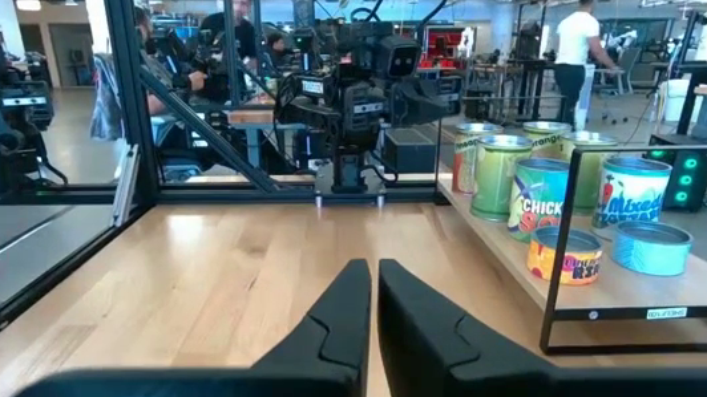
What's the range from the camera to point x=205, y=360? No need to be exact. Spell it out. Fourteen inches
what depth is the shelf located at x=503, y=254 at
No need to be exact. Spell it out. Eighteen inches
Looking at this photo, what's the depth of point x=254, y=185? No need to be exact. Spell it out. Thirty inches
